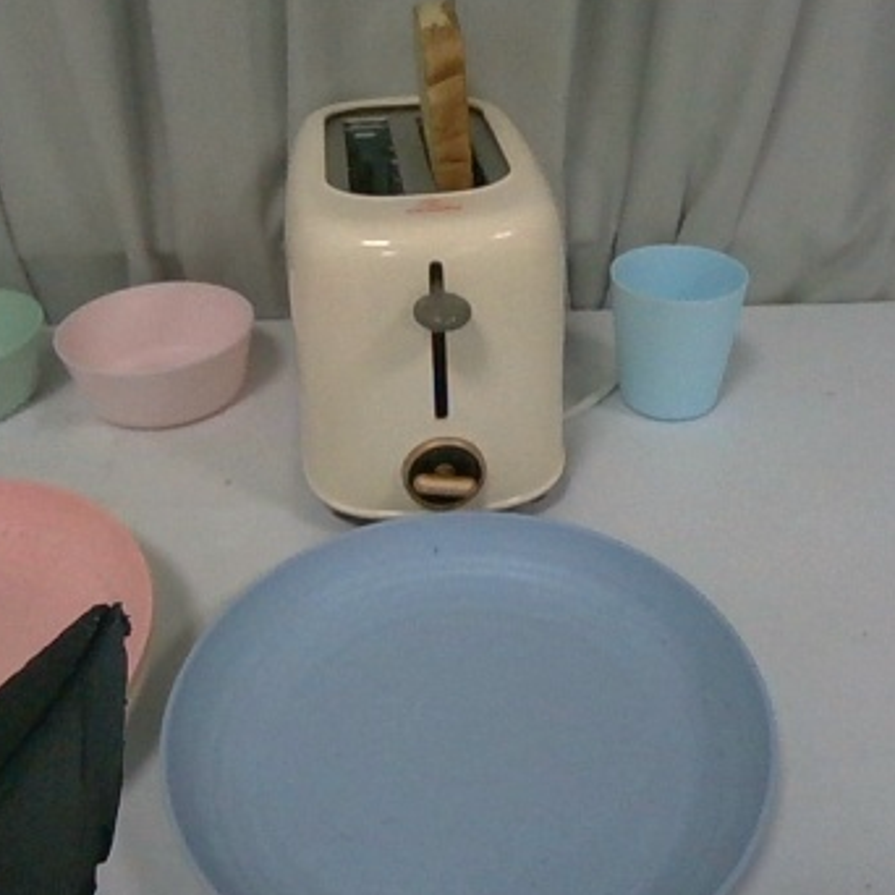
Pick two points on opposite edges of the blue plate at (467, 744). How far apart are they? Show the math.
Real span: about 22.0 cm
Opposite edges: (166, 752), (773, 752)
Span in the image = 773 - 166 = 607 px
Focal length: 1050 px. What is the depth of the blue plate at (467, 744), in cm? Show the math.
Distance from the camera = focal length * real span / span in the image = 1050 * 22.0 / 607 = 38.1 cm
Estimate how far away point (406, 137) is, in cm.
57.0
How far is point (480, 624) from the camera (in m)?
0.46
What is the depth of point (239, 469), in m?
0.58
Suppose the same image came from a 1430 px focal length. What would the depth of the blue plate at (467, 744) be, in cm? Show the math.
Distance from the camera = focal length * real span / span in the image = 1430 * 22.0 / 607 = 51.8 cm
